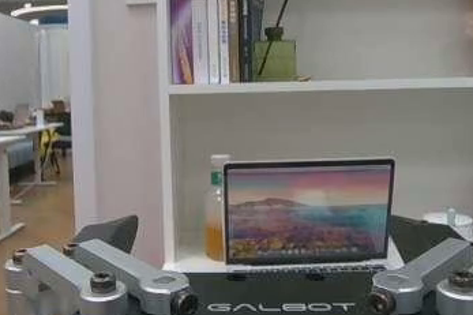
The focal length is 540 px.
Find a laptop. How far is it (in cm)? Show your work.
Location: (314, 214)
Edge pixels: (225, 219), (390, 213)
Size in pixels = √((390 − 225)² + (219 − 213)²) = 165 px
Real size ≈ 29.0 cm
Distance = focal length × real size ÷ size in pixels = 540 × 29.0 ÷ 165 = 94.9 cm
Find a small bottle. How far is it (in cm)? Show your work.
Location: (214, 235)
Edge pixels: (212, 258), (219, 154)
Size in pixels = √((219 − 212)² + (258 − 154)²) = 104 px
Real size ≈ 20.2 cm
Distance = focal length × real size ÷ size in pixels = 540 × 20.2 ÷ 104 = 104.9 cm
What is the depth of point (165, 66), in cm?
100.8
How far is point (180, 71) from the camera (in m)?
1.068
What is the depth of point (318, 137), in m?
1.251
